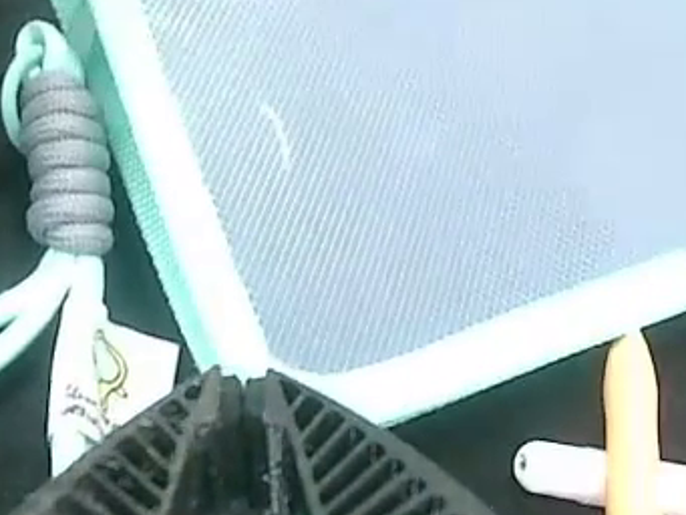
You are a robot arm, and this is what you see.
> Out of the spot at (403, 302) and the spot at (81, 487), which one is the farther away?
The spot at (403, 302) is further away.
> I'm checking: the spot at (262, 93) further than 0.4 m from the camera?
No
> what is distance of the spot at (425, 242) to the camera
Maybe 0.215 m.
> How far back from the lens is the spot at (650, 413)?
It's roughly 0.197 m from the lens.
